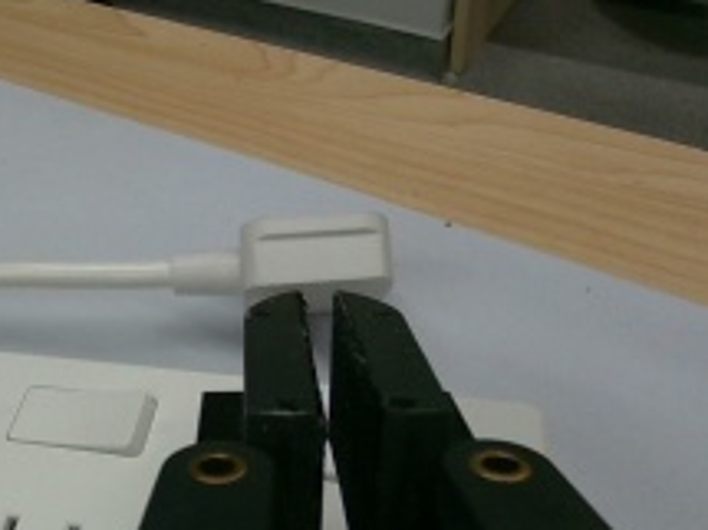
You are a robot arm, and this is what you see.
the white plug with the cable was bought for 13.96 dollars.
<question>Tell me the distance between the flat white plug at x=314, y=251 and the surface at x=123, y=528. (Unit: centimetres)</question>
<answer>7.3 centimeters</answer>
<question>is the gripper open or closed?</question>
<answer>it's nearly closed, with just a narrow gap between the jaws.</answer>
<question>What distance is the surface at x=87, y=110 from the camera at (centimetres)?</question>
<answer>26.4 centimeters</answer>
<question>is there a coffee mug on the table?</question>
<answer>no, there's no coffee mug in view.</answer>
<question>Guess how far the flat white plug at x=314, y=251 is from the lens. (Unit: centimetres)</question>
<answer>16.4 centimeters</answer>
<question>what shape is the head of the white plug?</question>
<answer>it's a rectangular block with rounded corners.</answer>
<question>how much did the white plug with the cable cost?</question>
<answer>it cost 13.96 dollars.</answer>
